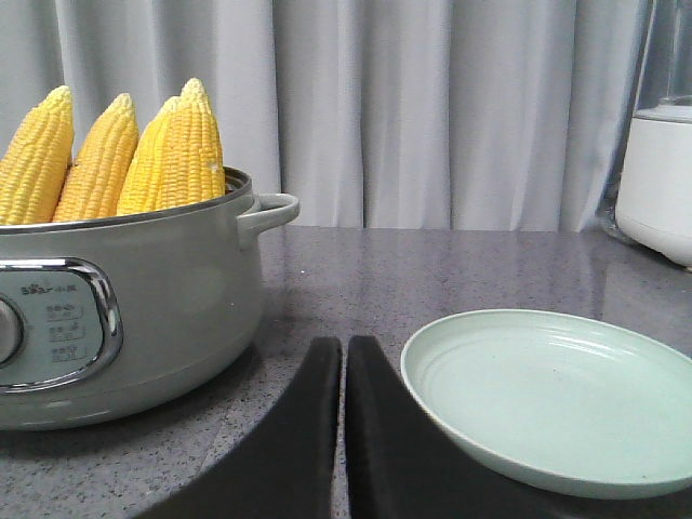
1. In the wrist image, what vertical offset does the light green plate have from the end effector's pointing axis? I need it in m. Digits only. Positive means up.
-0.153
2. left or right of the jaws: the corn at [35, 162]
left
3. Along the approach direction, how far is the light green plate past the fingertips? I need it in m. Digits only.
0.187
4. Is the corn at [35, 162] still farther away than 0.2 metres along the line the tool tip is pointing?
yes
